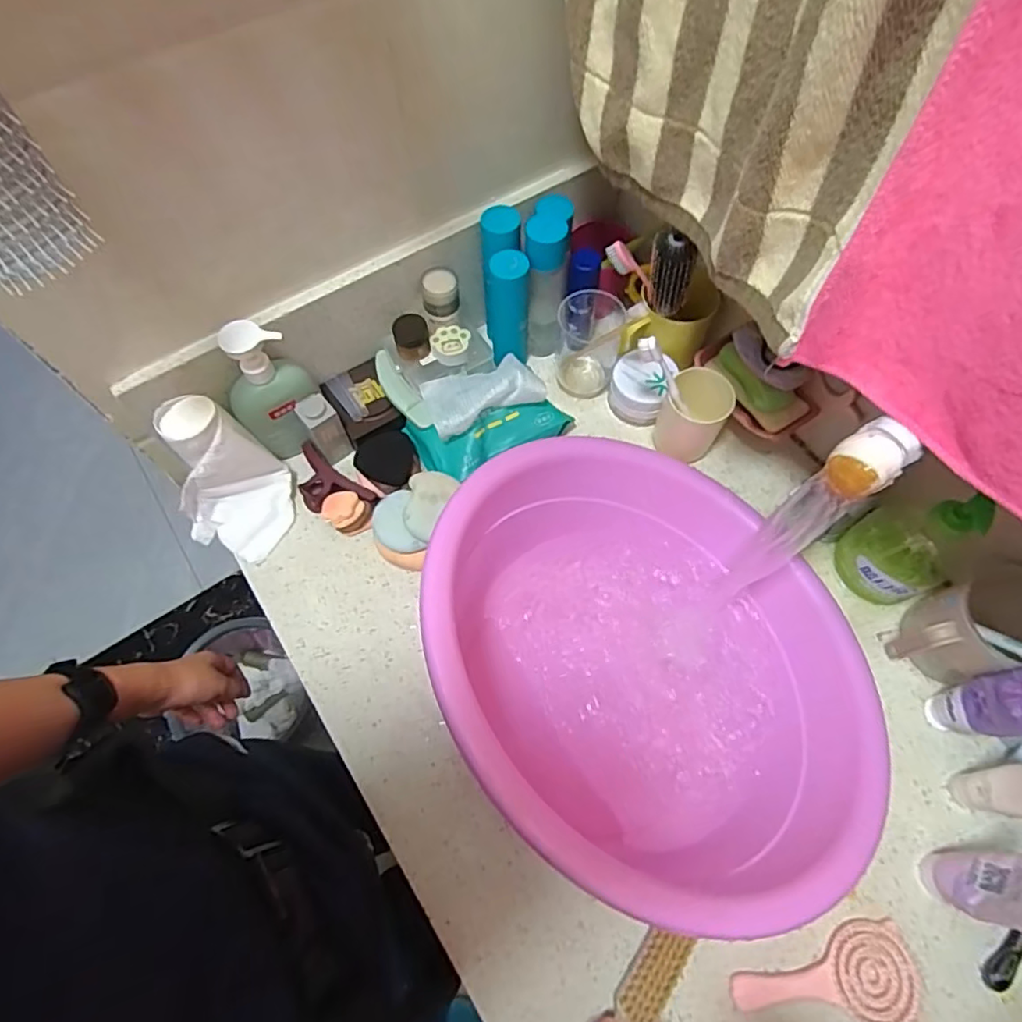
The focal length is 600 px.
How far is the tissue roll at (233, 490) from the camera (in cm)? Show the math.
Edge pixels: (153, 416), (285, 535)
True size ≈ 17.8 cm
Size in pixels = √((285 - 153)² + (535 - 416)²) = 178 px
Depth = focal length · true size / size in pixels = 600 · 17.8 / 178 = 60.0 cm
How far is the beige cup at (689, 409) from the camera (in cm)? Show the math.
Edge pixels: (716, 370), (670, 457)
True size ≈ 10.6 cm
Size in pixels = √((716 - 670)² + (457 - 370)²) = 98 px
Depth = focal length · true size / size in pixels = 600 · 10.6 / 98 = 64.9 cm
